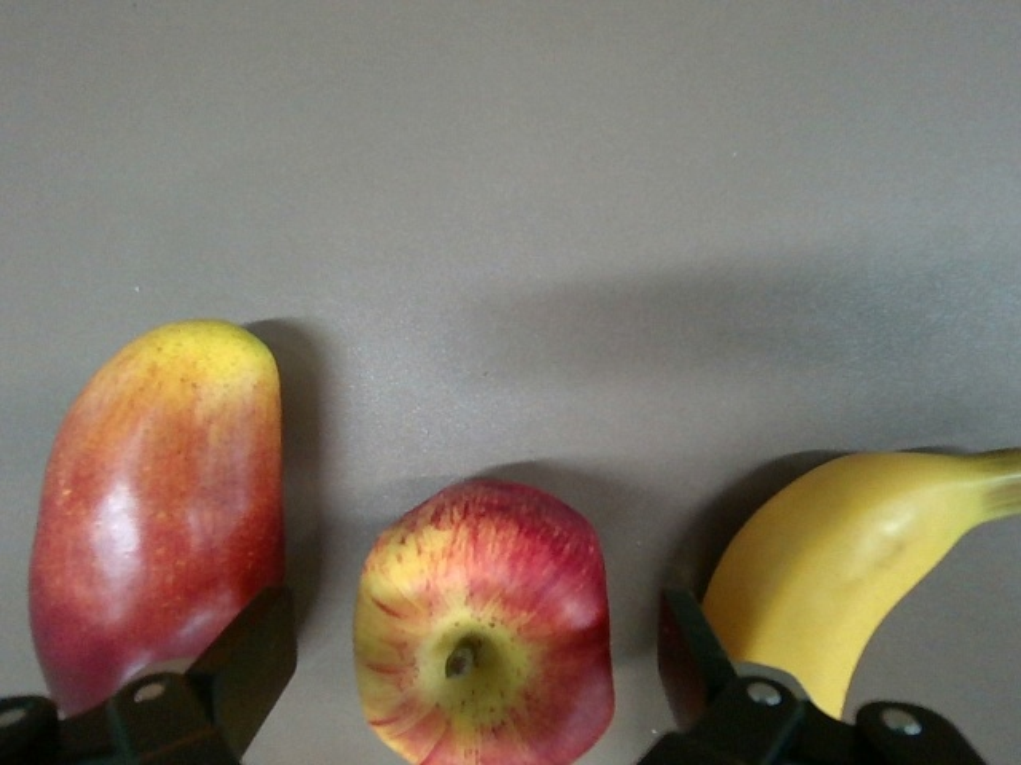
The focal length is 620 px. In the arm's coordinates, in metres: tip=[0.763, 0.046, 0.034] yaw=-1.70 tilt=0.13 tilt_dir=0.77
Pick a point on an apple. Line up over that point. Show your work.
Apple: pixel (482, 623)
Going straight down, the gripper lands at: (476, 622)
Error right in the picture ≈ 0.006 m
Error up in the picture ≈ 0.010 m
Picture right, in the arm's axes = (cos(yaw), sin(yaw)) = (cos(-1.70), sin(-1.70)) = (-0.129, -0.992)
Picture up, in the arm's axes = (-sin(yaw), cos(yaw)) = (0.992, -0.129)
Move = error right · picture right + error up · picture up = 0.006 · (-0.129, -0.992) + 0.010 · (0.992, -0.129) = (0.009, -0.007) m
Target = tip + move = (0.763, 0.046) + (0.009, -0.007) = (0.772, 0.039) m
Length of the move = √(0.009² + (-0.007)²) = 0.011 m
Lined up before the move (within 0.02 m)? 0.011 < 0.02, so yes
